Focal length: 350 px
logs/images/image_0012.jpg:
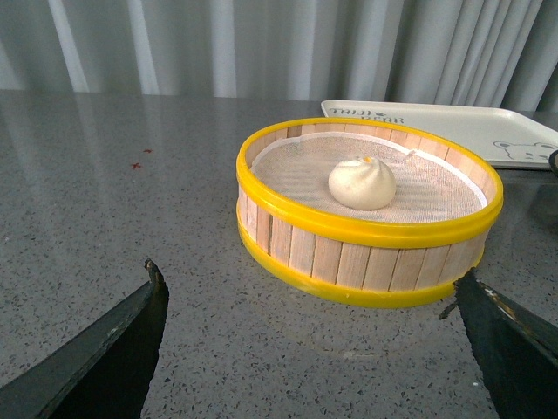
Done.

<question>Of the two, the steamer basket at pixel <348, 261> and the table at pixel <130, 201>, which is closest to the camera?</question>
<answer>The steamer basket.</answer>
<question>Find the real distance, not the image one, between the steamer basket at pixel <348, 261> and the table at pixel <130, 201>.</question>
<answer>23.5 cm.</answer>
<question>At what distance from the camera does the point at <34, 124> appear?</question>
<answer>53.5 cm.</answer>
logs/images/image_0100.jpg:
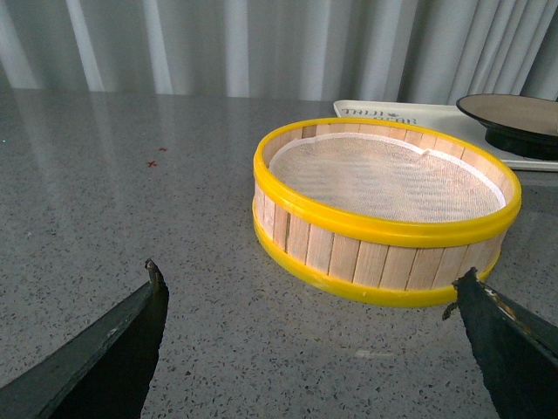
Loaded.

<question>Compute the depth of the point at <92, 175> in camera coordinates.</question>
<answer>39.5 cm.</answer>
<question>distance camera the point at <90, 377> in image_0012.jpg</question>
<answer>6.5 cm.</answer>
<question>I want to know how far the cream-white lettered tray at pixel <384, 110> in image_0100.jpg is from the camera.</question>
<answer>67.3 cm.</answer>
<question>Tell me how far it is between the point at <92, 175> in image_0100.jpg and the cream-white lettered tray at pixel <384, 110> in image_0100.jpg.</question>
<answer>52.6 cm.</answer>
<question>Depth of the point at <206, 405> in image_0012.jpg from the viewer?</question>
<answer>17.6 cm.</answer>
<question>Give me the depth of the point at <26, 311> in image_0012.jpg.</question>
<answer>22.3 cm.</answer>
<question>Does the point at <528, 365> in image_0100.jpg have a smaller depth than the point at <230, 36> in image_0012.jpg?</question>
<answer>Yes.</answer>
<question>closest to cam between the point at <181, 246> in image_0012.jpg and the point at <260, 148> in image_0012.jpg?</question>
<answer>The point at <181, 246> in image_0012.jpg.</answer>
